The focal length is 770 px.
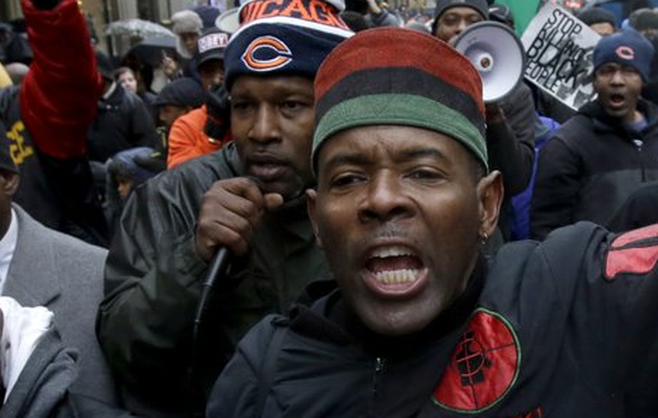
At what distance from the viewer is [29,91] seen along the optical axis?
3059 millimetres

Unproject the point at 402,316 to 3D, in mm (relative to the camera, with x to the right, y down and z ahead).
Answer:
(133, 194, 1374)

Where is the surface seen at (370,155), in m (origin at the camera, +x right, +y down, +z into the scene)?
(0.08, -0.10, 1.42)

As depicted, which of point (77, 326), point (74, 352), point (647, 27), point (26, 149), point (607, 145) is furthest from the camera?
point (647, 27)

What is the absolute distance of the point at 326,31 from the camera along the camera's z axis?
2.19m

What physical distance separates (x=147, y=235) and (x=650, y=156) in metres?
3.16

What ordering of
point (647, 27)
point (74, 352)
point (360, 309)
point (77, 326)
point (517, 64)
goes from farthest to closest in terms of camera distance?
point (647, 27), point (517, 64), point (77, 326), point (74, 352), point (360, 309)

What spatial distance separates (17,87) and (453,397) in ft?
10.6

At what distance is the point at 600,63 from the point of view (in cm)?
449

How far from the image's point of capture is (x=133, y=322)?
6.22 ft

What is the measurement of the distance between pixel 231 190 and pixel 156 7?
31891 millimetres

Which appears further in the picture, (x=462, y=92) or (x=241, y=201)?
(x=241, y=201)

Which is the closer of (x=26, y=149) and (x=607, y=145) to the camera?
(x=26, y=149)

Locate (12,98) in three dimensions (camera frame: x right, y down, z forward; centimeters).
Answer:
(-149, -51, 368)

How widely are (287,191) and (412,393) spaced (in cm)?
86

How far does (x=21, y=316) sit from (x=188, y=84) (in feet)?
15.1

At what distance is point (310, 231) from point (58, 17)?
4.18 feet

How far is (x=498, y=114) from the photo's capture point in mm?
2486

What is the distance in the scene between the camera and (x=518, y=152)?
103 inches

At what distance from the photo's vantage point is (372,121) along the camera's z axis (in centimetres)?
141

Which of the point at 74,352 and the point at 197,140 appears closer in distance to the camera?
the point at 74,352

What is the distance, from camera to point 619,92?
14.3ft

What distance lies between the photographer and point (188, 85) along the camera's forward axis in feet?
20.1
